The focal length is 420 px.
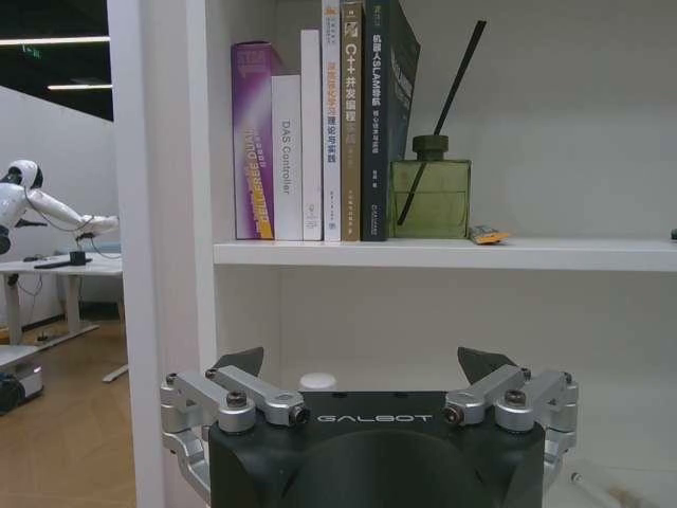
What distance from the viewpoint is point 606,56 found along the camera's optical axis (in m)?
0.54

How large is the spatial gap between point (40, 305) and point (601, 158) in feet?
13.34

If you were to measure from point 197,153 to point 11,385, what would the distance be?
2536 mm

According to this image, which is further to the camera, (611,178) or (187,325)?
(187,325)

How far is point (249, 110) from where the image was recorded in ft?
1.41

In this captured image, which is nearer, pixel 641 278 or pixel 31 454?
pixel 641 278

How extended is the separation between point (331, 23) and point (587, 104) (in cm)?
37.4

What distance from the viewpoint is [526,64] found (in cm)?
55.7

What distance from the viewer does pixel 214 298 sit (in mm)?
397

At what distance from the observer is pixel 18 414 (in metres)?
2.19

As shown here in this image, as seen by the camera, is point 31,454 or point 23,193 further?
point 23,193

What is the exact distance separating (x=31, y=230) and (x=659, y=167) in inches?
154.56

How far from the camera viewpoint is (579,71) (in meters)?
0.55

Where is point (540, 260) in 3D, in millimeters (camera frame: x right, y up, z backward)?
(174, -1, -358)

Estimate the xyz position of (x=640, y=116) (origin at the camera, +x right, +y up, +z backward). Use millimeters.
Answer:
(401, 190, -548)

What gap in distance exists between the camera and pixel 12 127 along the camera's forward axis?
3.23 metres

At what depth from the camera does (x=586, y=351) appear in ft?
1.96
